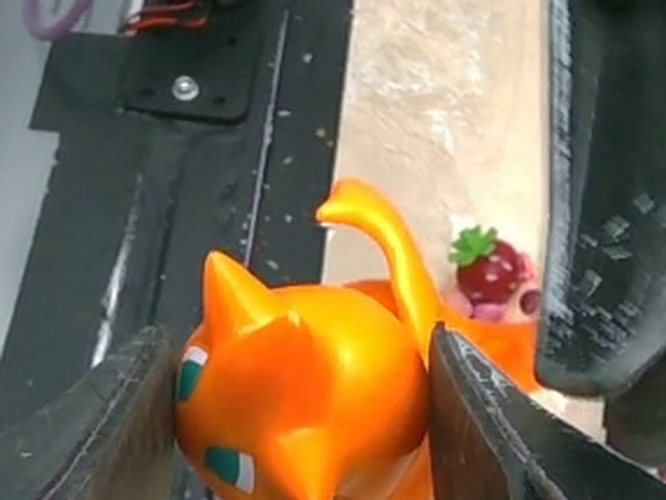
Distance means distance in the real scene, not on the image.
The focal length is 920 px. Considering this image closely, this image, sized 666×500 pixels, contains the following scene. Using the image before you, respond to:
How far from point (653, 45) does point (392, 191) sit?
335mm

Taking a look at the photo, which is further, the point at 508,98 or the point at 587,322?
the point at 508,98

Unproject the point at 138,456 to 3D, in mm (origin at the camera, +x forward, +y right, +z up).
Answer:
(109, -23, -25)

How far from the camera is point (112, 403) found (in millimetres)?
107

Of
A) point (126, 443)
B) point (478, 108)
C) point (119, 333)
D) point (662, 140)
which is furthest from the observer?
point (478, 108)

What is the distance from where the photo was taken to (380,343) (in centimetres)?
13.7

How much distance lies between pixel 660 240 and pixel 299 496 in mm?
66

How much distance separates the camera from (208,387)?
130mm

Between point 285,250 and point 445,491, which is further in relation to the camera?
point 285,250

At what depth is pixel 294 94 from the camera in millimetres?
514

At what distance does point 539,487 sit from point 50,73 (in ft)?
1.547

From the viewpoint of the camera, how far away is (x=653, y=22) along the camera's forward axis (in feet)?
0.522

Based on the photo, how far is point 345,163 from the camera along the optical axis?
0.497 metres

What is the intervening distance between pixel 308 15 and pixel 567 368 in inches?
16.95

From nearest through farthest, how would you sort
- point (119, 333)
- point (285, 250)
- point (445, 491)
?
point (445, 491) → point (119, 333) → point (285, 250)

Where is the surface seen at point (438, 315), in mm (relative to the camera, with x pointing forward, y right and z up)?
(153, 17, -11)

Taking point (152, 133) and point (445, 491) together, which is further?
point (152, 133)

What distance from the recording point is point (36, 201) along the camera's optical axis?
1.554ft

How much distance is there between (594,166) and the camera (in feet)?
0.497

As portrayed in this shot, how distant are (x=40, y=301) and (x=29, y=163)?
0.079m

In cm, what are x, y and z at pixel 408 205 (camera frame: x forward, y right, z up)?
(48.9, 4.0, 2.4)

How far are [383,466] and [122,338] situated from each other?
32.9 centimetres

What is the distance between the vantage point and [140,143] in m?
0.490
